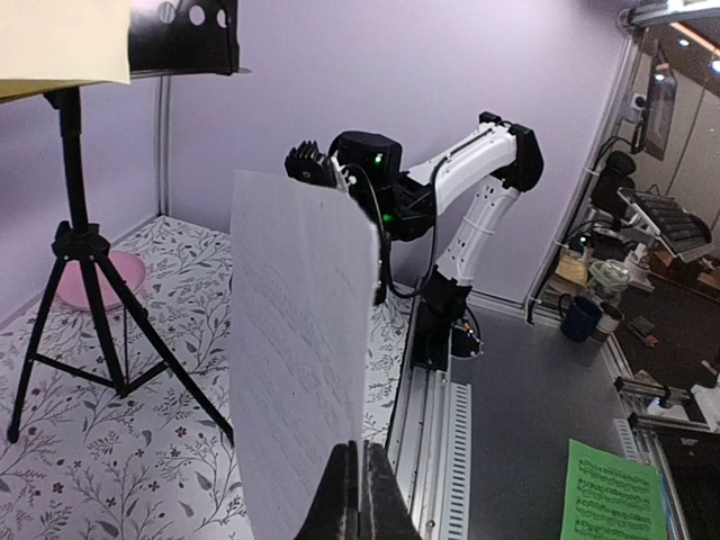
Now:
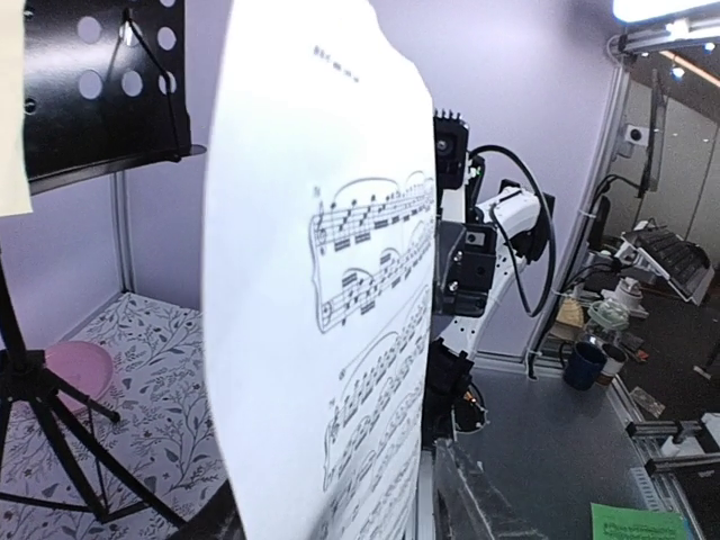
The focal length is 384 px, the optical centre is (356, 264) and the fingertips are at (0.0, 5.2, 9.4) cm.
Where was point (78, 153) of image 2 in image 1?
[153, 61]
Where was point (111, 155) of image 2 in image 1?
[177, 66]
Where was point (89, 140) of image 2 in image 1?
[162, 53]
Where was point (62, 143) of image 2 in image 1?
[142, 53]
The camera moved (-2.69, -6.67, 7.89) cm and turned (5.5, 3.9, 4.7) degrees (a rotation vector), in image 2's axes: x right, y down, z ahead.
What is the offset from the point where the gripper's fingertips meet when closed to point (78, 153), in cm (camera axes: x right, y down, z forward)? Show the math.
Match in image 1: (153, 61)
Lens distortion: too large to triangulate
Depth by eye ≈ 21.0 cm
Right of the camera ≈ -19.2 cm
Down from the camera ≈ -7.7 cm
Offset = (right, down, depth) − fingertips = (-19.2, -7.7, 21.0) − (0.0, 5.2, 9.4) = (-19.2, -12.9, 11.6) cm
Between the fingers? no
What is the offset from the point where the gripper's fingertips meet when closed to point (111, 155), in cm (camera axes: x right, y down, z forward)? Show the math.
Match in image 1: (177, 66)
Lens distortion: too large to triangulate
Depth by eye ≈ 23.9 cm
Right of the camera ≈ -18.2 cm
Down from the camera ≈ -8.1 cm
Offset = (right, down, depth) − fingertips = (-18.2, -8.1, 23.9) − (0.0, 5.2, 9.4) = (-18.2, -13.3, 14.5) cm
Between the fingers? no
